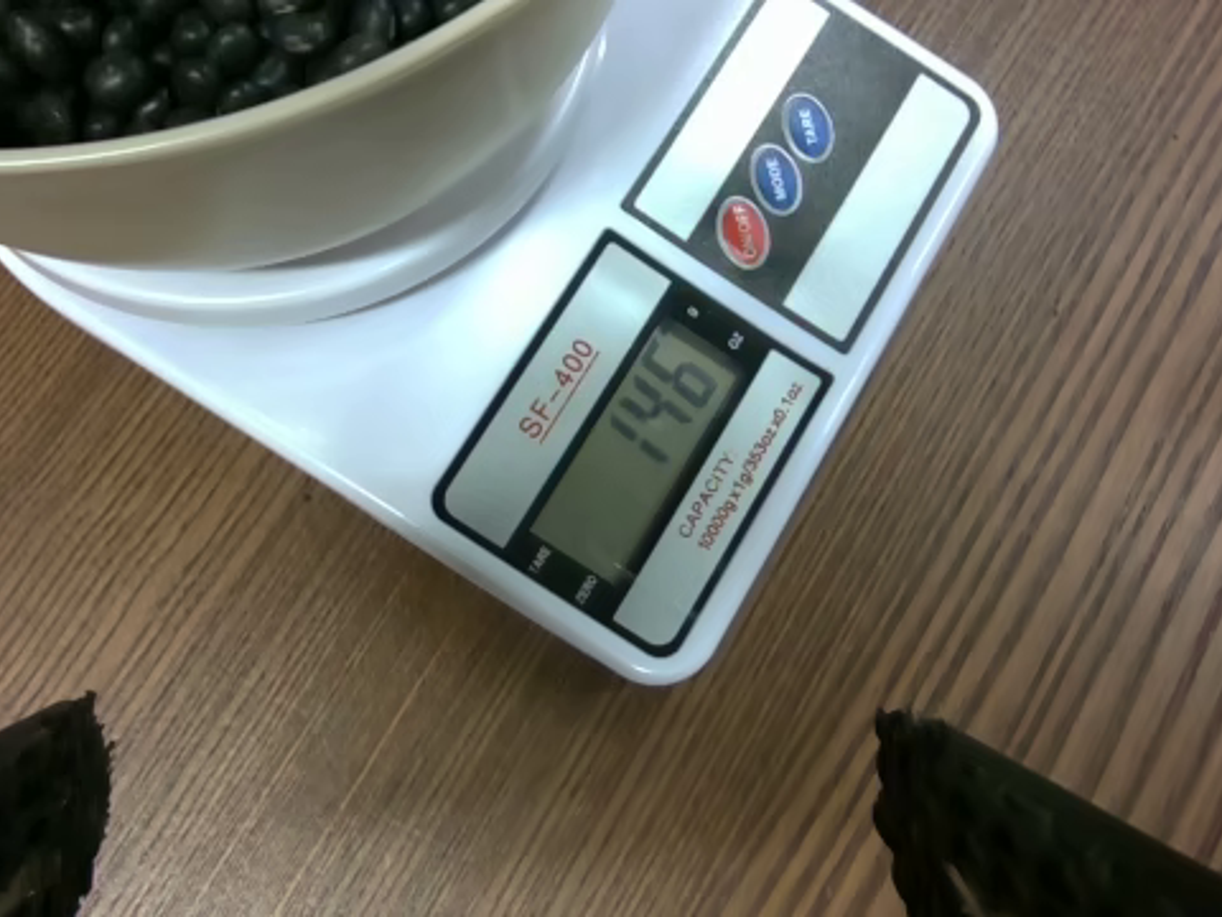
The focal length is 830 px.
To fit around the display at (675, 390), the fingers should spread 2cm.
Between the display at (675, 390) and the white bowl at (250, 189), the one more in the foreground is the white bowl.
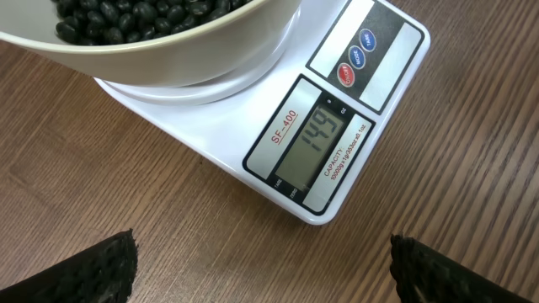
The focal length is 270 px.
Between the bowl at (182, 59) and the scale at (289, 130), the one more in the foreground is the bowl.
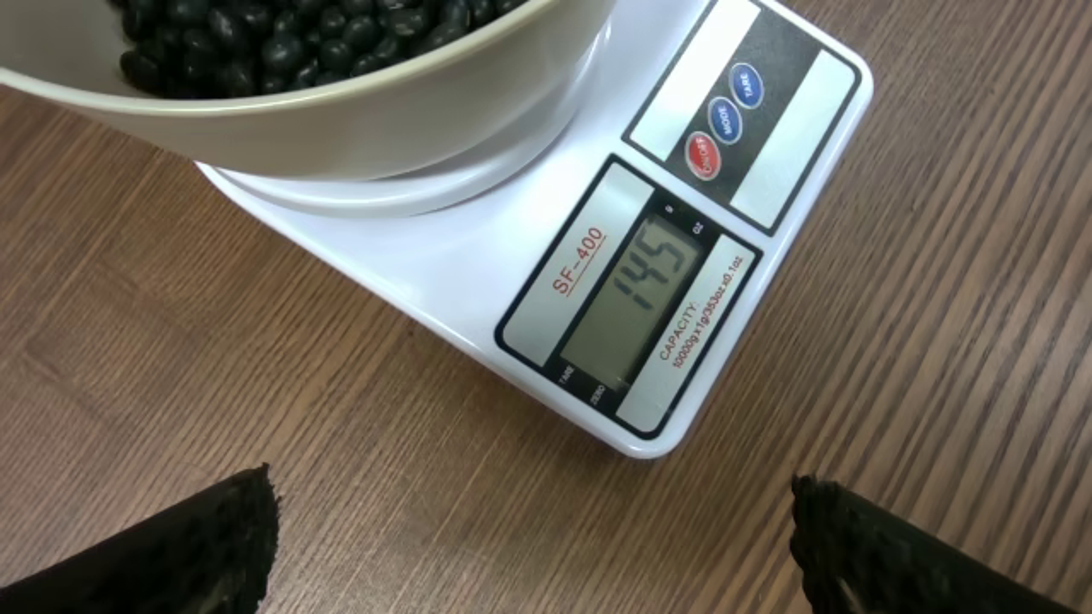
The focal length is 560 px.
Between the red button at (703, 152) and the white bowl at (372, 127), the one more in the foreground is the white bowl.
